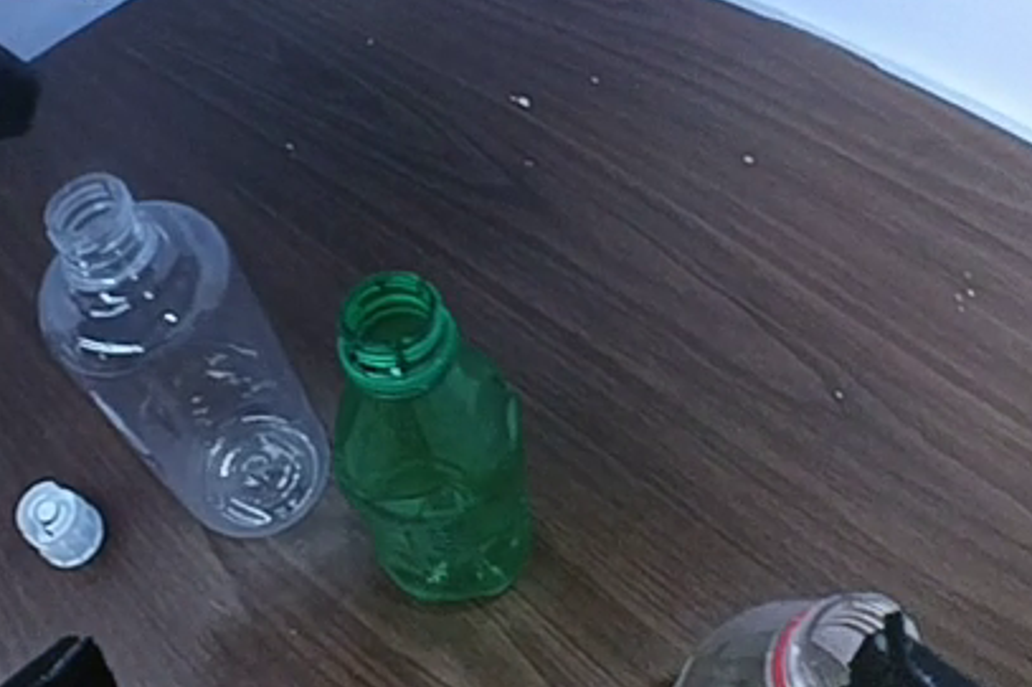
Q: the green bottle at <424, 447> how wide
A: approx. 5.3 centimeters
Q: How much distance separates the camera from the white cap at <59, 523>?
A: approx. 32.4 centimeters
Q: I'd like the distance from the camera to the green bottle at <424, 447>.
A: approx. 23.0 centimeters
